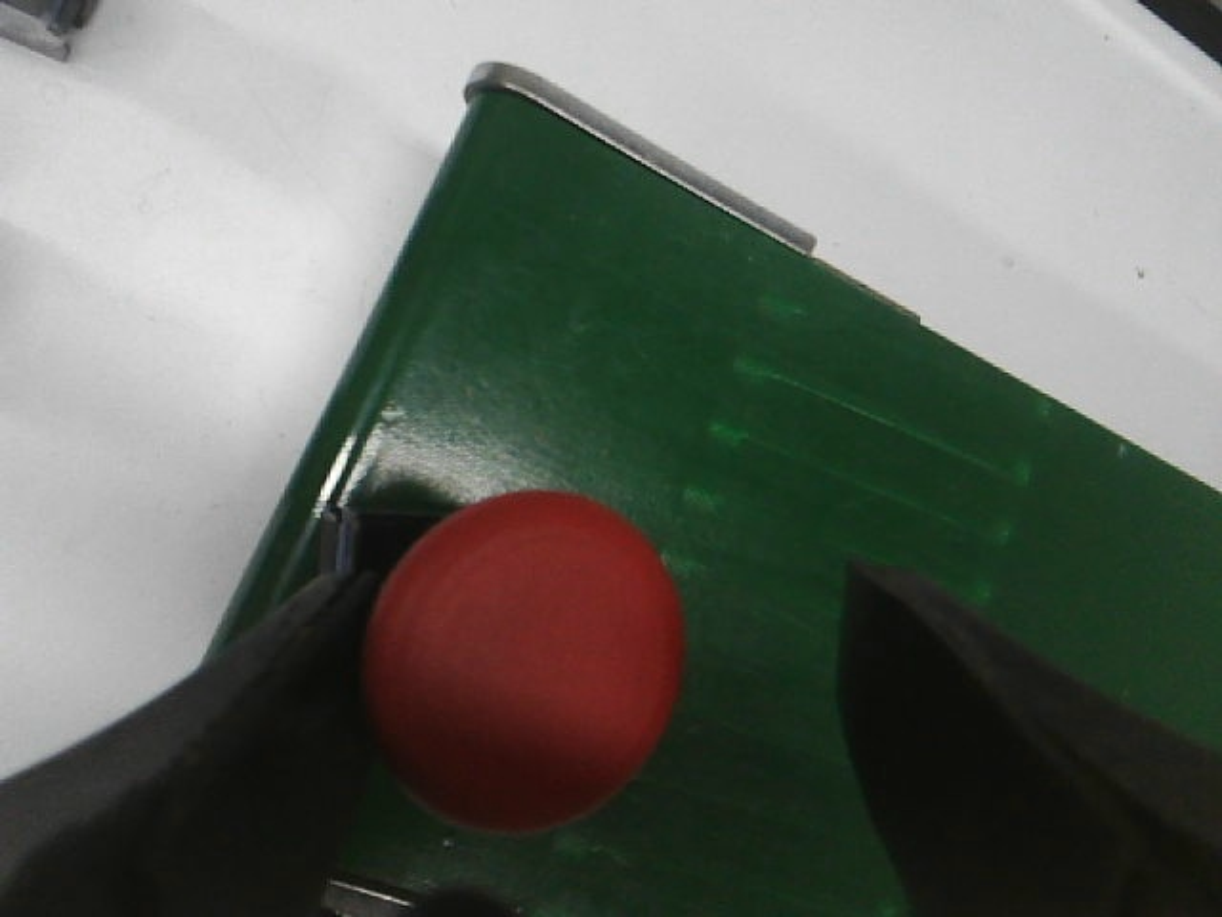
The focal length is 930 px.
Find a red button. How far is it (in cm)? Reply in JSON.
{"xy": [524, 644], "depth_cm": 10.1}
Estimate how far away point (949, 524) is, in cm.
21.7
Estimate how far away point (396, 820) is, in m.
0.173
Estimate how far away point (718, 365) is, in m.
0.200
